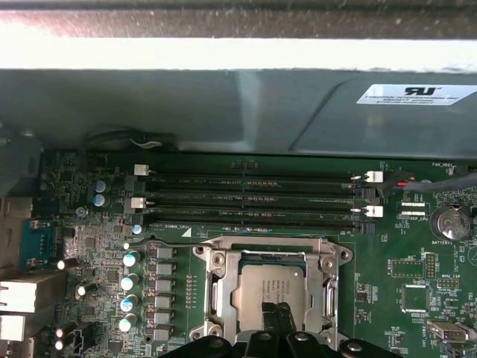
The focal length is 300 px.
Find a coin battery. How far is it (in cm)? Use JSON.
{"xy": [450, 221], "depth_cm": 18.4}
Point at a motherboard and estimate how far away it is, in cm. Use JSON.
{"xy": [417, 276], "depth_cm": 18.9}
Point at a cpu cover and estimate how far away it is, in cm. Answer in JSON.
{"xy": [217, 287], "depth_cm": 18.7}
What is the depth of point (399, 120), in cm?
11.5
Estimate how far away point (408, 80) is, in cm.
7.9
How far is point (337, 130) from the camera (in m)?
0.133
